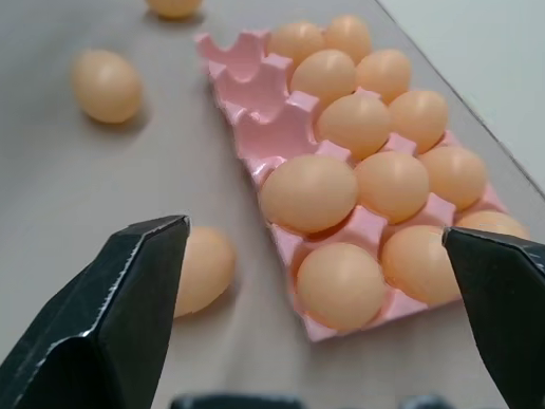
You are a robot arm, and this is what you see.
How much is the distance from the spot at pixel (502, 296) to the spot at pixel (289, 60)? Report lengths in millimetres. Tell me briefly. It comes to 237 millimetres.
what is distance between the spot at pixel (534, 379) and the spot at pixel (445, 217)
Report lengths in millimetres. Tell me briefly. Best guess: 161 millimetres.
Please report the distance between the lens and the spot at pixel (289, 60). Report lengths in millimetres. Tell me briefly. It's roughly 281 millimetres from the lens.
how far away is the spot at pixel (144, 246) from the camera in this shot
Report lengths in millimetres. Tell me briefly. I'd estimate 73 millimetres.
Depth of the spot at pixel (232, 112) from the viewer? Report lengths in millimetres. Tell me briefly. Looks like 243 millimetres.
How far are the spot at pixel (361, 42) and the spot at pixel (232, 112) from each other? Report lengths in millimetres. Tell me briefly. Somewhere around 136 millimetres.
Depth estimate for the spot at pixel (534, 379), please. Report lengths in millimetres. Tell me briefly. I'd say 67 millimetres.
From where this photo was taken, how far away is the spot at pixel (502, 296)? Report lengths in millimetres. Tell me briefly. Around 76 millimetres.
